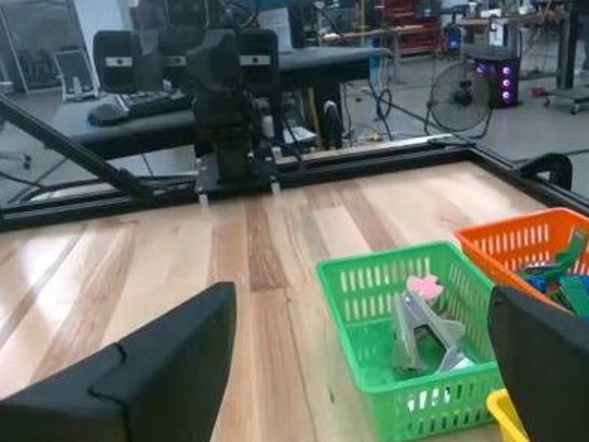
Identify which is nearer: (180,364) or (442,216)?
(180,364)

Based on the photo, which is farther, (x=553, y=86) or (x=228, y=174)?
(x=553, y=86)

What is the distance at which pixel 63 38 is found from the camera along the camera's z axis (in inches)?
134.23

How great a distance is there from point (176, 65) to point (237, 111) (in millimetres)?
161

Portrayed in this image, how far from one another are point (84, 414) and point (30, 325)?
48.1 centimetres

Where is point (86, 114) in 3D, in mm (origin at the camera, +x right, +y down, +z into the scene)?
(-477, -245, 1145)

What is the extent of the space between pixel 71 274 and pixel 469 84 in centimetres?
405.0

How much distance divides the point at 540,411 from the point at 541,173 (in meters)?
0.617

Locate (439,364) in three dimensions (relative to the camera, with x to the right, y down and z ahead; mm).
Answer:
(102, 101, 337)

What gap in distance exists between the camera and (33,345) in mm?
440

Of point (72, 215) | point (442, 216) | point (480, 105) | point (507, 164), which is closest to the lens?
point (442, 216)

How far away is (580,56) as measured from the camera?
4.394 m

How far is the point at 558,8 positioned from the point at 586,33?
61.9cm

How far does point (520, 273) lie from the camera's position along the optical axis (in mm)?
404

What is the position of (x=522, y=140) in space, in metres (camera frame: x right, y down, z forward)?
(1.720, -0.610, 3.588)

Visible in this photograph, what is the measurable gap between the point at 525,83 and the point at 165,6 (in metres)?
4.867

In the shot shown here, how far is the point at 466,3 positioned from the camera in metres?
3.984

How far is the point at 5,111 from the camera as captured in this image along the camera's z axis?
0.657m

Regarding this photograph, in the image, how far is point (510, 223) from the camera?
41.7 cm

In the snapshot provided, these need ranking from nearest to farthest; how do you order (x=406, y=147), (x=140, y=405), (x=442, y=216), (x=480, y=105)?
(x=140, y=405) → (x=442, y=216) → (x=406, y=147) → (x=480, y=105)

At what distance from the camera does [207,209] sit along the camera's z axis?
0.705 m

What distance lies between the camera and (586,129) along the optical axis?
12.027ft
